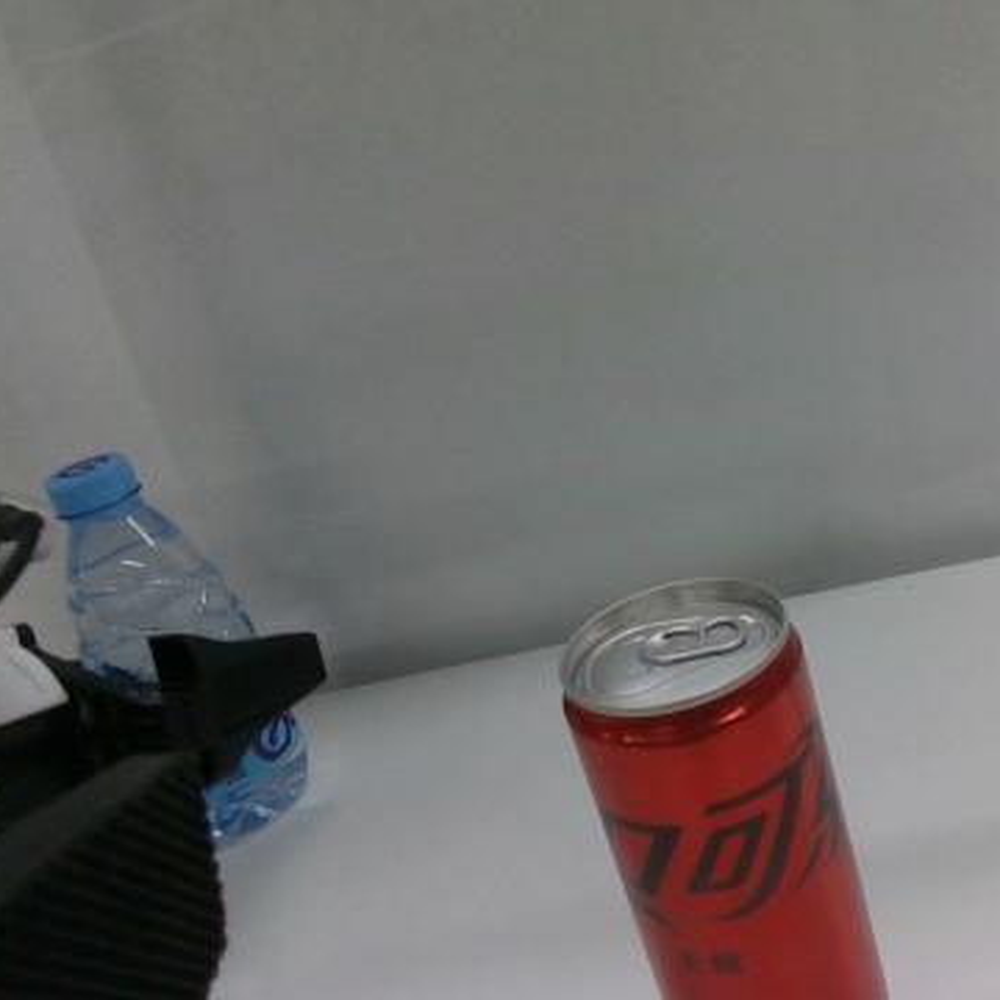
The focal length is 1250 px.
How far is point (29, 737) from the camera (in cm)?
42.8
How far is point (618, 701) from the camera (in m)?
0.262
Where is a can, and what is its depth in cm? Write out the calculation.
Location: (726, 793)
Endpoints: (608, 833), (831, 778)
Size in pixels = √((831 − 608)² + (833 − 778)²) = 230 px
Real size ≈ 5.1 cm
Depth = focal length × real size ÷ size in pixels = 1250 × 5.1 ÷ 230 = 27.7 cm
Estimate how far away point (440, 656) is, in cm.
65.2
